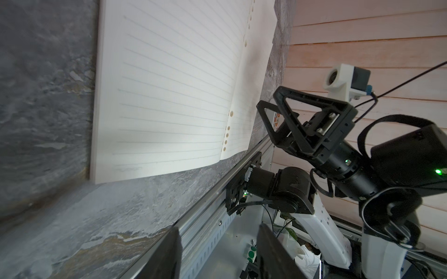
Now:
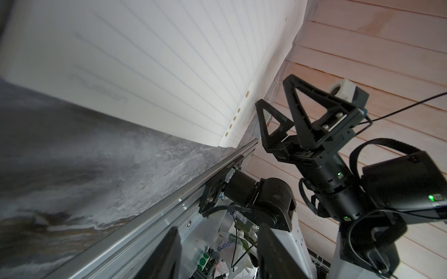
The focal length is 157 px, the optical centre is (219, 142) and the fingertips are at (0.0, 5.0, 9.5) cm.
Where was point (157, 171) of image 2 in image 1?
[177, 193]
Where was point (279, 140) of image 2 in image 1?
[285, 135]
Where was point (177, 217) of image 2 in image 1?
[207, 219]
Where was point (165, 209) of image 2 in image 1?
[193, 216]
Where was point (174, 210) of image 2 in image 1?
[202, 215]
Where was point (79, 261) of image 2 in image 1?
[144, 257]
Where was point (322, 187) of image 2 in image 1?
[332, 175]
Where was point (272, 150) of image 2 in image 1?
[280, 146]
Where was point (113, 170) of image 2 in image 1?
[147, 201]
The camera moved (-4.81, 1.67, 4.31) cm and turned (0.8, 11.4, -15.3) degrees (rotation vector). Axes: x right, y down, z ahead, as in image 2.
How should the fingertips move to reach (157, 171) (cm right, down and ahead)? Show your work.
Match in image 1: (177, 193)
Lens distortion: small
Corrected for the turn = (177, 193) rotated by (-0.8, -11.4, 15.3) degrees = (127, 181)
Shift in x = 127 − 157 = -30 px
Pixels from centre = 127 − 219 = -92 px
Depth = (focal length × move right − pixels from centre × move ahead) ÷ shift = (157 × (-4.81) − (-92) × 4.31) ÷ (-30) = (-755.17 − (-396.52)) ÷ (-30) = -358.65 ÷ (-30) = 12.0 cm
Right of the camera = (x − centre x) × depth ÷ focal length = (157 − 219) × 12.0 ÷ 157 = -4.7 cm
Down from the camera = (y − centre y) × depth ÷ focal length = (171 − 142) × 12.0 ÷ 157 = 2.2 cm
From the fingertips = (right, down, depth) − fingertips = (-4.7, 2.2, 12.0) − (0.0, 5.0, 9.5) = (-4.7, -2.8, 2.5) cm
Between the fingers? no
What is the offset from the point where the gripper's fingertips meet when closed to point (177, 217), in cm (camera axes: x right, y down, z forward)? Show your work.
Match in image 1: (207, 219)
Lens distortion: small, but non-square pixels can throw off triangulation
Estimated depth ≈ 20.7 cm
Right of the camera ≈ -5.5 cm
Down from the camera ≈ 9.2 cm
From the fingertips = (right, down, depth) − fingertips = (-5.5, 9.2, 20.7) − (0.0, 5.0, 9.5) = (-5.5, 4.2, 11.2) cm
Between the fingers? no
